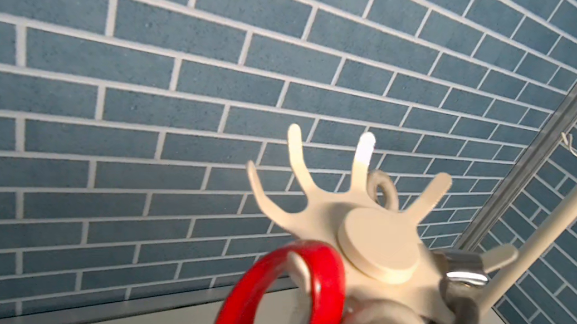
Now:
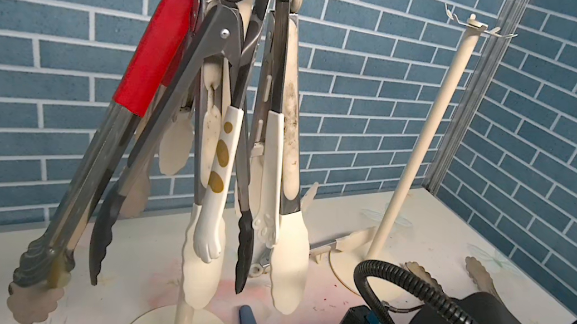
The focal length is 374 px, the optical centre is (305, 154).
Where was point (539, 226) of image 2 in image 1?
out of view
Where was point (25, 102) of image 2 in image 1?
[0, 191]
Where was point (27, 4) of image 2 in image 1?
[12, 77]
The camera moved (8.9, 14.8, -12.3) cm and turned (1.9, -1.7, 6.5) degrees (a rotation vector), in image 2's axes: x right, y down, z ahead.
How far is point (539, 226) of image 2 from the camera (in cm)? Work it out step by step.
Same point in image 1: out of view, so can't triangulate
Estimated depth ≈ 84.6 cm
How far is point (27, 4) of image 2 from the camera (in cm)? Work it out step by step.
Same point in image 1: (12, 77)
Lens distortion: small, but non-square pixels can throw off triangulation
Estimated depth ≈ 45.4 cm
